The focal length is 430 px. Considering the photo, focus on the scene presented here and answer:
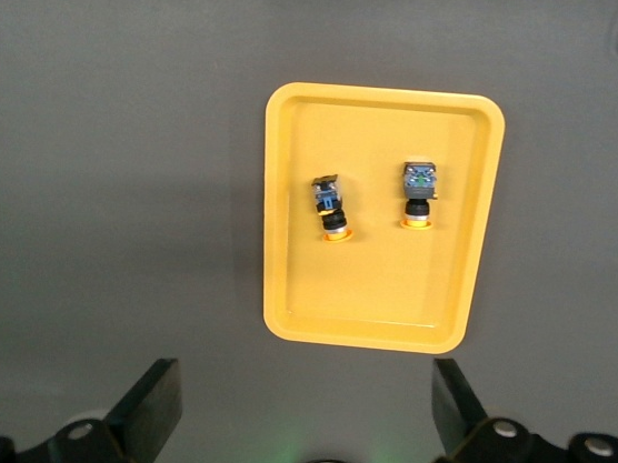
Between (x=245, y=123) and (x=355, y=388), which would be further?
(x=355, y=388)

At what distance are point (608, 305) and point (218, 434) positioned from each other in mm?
607

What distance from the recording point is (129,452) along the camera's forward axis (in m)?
0.118

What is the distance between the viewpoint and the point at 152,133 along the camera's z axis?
0.539 m

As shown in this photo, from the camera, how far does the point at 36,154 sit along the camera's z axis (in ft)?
1.863

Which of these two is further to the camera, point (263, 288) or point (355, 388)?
point (355, 388)

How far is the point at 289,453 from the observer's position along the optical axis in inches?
27.58

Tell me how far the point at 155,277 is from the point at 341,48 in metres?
0.393

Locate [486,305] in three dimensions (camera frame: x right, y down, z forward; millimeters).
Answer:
(238, 100, 568)

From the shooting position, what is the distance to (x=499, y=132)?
0.460 meters

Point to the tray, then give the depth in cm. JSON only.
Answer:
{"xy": [378, 304], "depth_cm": 58.5}

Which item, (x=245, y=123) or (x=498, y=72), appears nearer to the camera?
(x=498, y=72)

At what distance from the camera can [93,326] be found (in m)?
0.654

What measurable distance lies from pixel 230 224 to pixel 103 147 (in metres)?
0.187

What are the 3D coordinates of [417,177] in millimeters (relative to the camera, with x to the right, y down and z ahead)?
(125, -63, 490)

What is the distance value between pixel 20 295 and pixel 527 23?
0.762m

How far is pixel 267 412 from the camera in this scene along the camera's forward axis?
0.675 m

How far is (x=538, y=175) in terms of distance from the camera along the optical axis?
501 millimetres
